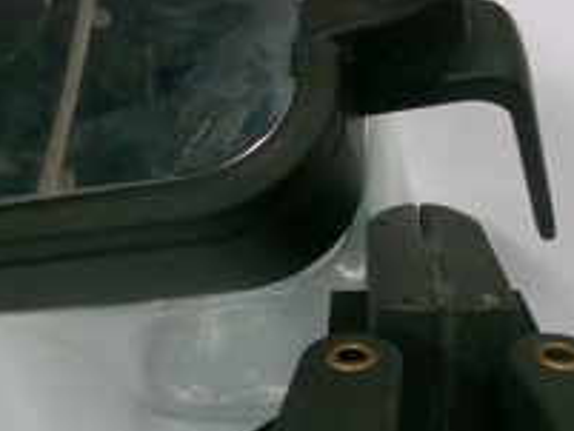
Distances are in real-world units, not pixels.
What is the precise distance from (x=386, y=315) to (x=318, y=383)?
15mm

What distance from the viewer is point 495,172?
0.17m

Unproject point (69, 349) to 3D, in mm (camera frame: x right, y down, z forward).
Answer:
(-57, 36, 174)

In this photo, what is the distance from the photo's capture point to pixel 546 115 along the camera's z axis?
171 millimetres

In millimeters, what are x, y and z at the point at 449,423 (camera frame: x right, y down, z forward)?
(20, 26, 75)

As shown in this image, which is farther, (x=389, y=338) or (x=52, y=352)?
(x=52, y=352)

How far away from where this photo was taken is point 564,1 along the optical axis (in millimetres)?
194

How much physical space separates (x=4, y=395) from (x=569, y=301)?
0.15 metres

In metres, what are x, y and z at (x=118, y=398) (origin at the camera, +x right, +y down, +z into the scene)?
(-0.042, 0.046, 0.161)

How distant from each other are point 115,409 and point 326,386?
10.9 centimetres

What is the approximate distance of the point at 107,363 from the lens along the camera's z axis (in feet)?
0.55

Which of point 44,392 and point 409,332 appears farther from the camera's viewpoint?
point 44,392

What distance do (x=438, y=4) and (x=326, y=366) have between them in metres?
0.05

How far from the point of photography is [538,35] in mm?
189

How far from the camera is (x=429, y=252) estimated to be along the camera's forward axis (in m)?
0.09

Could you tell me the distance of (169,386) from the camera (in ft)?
0.52

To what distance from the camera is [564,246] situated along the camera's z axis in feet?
0.48

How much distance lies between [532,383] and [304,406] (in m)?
0.03

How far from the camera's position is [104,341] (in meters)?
0.17

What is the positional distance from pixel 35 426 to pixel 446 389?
0.411 ft
